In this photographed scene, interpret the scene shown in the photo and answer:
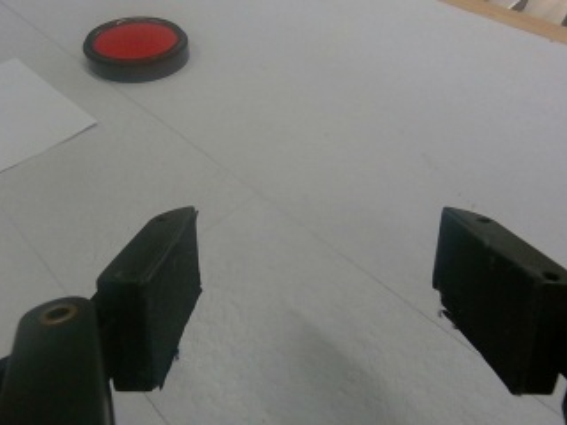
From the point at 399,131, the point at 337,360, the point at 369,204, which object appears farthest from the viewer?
the point at 399,131

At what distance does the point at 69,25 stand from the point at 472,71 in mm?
306

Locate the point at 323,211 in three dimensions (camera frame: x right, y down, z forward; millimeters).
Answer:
(19, 0, 184)

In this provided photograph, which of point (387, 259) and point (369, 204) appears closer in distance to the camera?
point (387, 259)

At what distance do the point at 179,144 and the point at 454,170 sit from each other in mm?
150

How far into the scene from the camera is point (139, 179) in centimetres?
19.2

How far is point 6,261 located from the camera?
0.159 meters

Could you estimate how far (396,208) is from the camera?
0.187 meters

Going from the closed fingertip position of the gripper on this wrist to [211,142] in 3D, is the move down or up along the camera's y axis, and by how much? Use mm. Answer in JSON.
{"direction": "up", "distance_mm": 45}

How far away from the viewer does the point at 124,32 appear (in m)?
0.268

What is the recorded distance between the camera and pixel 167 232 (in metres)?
0.084

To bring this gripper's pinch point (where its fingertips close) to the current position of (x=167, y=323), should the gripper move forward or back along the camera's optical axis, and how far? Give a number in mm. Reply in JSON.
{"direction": "back", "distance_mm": 36}

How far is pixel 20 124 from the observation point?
217 millimetres

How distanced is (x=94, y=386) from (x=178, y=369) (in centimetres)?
9.2

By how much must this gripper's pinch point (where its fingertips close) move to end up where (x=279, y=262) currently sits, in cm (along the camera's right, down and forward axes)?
(-1.1, 1.5, 5.2)

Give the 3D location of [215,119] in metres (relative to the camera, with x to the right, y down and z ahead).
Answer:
(-0.040, -0.055, 0.227)

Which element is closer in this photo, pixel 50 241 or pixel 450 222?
pixel 450 222

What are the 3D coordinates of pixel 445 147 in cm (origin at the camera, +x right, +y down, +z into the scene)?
(9.2, -3.7, 21.9)

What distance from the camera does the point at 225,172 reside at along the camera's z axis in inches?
7.83

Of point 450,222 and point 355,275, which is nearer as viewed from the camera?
point 450,222

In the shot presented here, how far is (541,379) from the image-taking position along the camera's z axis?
0.228ft

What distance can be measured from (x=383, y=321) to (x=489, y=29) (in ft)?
0.975

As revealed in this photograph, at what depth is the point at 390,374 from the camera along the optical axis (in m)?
0.136

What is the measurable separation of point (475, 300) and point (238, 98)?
196 mm

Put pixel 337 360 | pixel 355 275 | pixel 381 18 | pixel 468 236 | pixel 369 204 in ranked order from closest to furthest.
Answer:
pixel 468 236 < pixel 337 360 < pixel 355 275 < pixel 369 204 < pixel 381 18

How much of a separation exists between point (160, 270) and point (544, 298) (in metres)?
0.068

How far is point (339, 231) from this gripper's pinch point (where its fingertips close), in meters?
0.067
